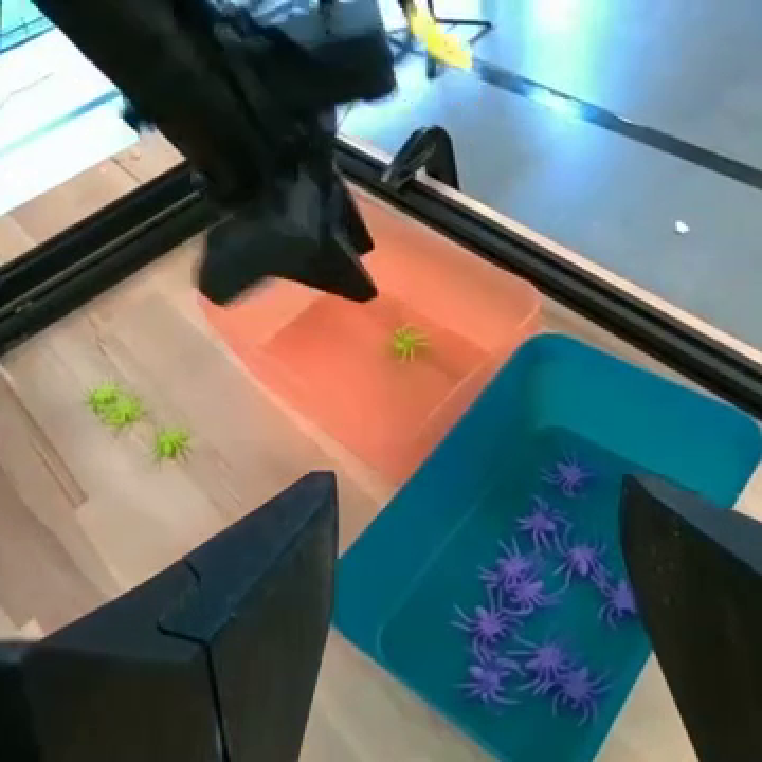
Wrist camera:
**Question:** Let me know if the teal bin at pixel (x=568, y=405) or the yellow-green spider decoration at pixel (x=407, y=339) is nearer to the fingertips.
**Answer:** the teal bin

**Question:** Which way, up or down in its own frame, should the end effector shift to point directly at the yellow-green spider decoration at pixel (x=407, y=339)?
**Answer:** down

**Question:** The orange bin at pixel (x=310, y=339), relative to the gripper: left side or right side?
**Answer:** left

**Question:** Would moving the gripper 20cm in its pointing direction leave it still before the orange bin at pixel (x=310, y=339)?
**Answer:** yes

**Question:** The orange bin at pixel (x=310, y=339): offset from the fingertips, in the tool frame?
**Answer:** 9.0cm left, 8.5cm down and 35.8cm forward

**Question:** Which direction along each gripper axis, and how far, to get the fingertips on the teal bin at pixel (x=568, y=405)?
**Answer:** 7.0cm right, 9.3cm down and 26.1cm forward

